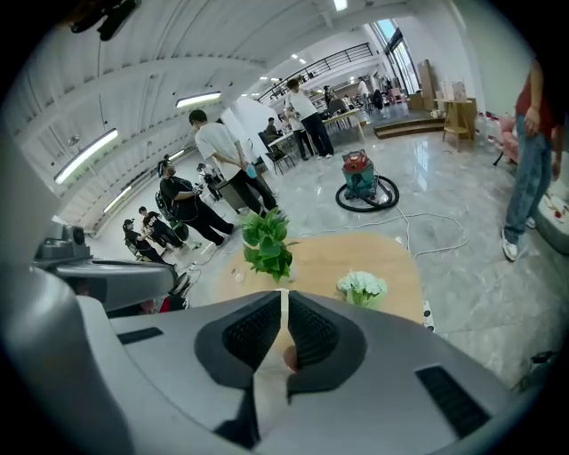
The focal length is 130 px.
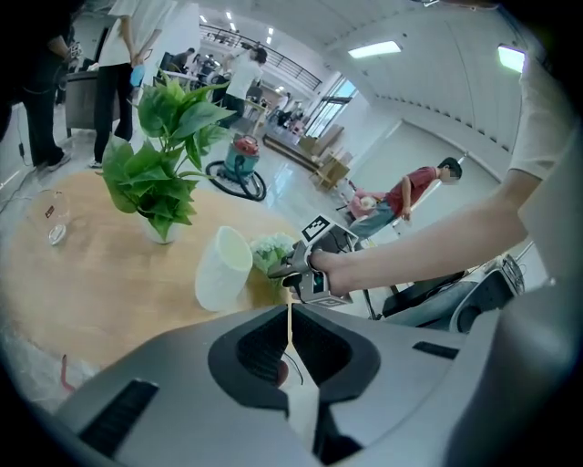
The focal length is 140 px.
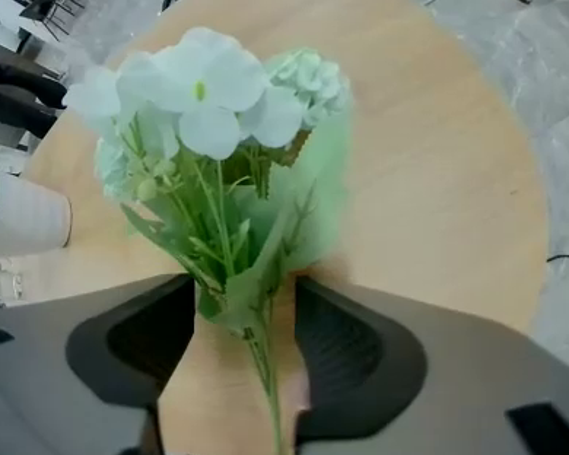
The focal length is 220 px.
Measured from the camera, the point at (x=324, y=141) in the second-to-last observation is 3.70 m away.
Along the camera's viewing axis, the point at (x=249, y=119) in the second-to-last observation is 2.98 m out.
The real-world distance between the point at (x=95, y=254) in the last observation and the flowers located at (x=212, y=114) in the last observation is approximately 0.22 m.
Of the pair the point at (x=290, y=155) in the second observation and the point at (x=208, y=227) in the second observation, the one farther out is the point at (x=290, y=155) in the second observation.
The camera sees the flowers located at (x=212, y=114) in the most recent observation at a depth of 0.07 m.
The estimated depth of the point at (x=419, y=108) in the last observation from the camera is 0.11 m.
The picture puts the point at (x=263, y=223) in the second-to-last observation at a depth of 0.49 m.
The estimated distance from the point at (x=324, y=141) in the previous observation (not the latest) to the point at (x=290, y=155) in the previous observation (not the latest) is 1.50 m.
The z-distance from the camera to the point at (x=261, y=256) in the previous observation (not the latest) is 0.33 m.
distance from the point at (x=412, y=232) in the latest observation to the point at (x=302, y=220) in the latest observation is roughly 0.07 m
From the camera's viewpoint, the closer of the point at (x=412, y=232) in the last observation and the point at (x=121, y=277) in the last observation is the point at (x=412, y=232) in the last observation.
